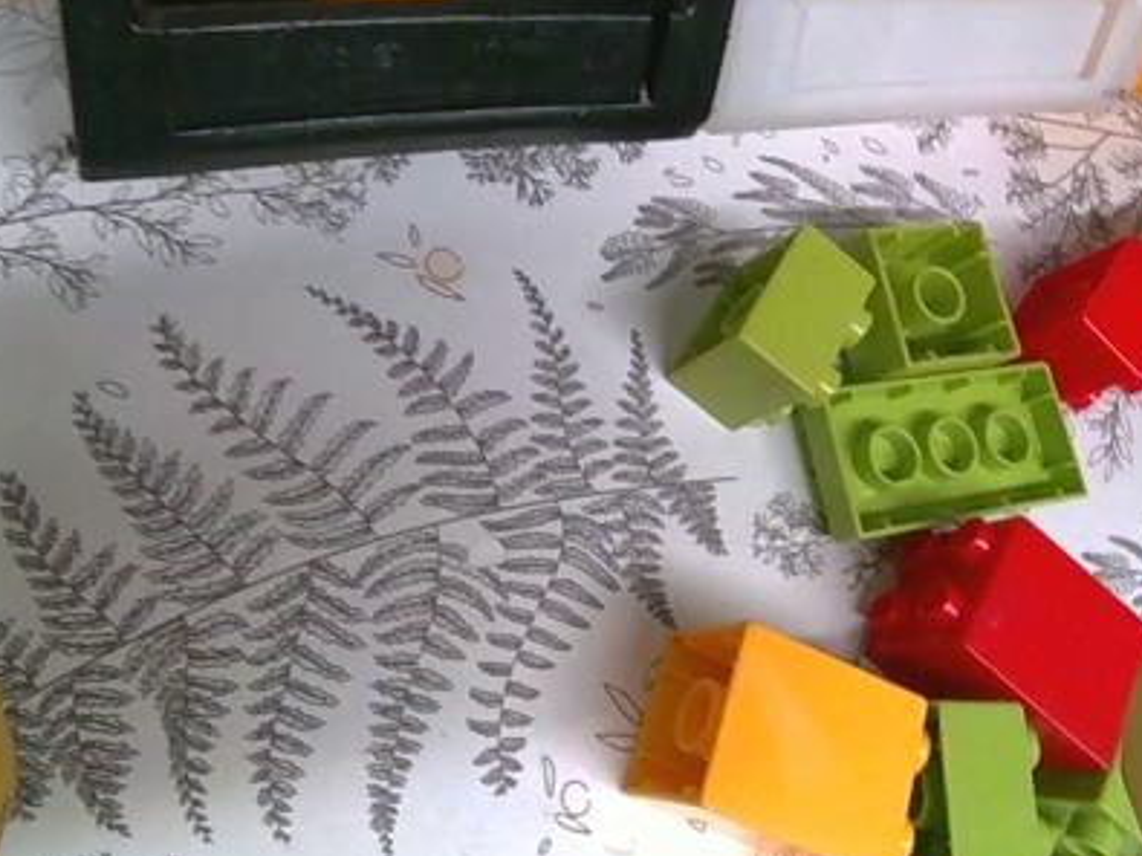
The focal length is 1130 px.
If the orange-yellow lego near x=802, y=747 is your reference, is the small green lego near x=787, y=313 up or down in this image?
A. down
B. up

B.

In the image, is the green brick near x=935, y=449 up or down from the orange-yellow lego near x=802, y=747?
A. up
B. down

A.

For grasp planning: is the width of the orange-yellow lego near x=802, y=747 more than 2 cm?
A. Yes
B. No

A.

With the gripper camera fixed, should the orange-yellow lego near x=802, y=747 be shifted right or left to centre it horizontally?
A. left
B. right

A.

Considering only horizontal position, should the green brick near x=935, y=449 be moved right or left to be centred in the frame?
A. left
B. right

A.

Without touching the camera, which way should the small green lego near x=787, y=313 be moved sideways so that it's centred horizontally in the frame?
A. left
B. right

A.

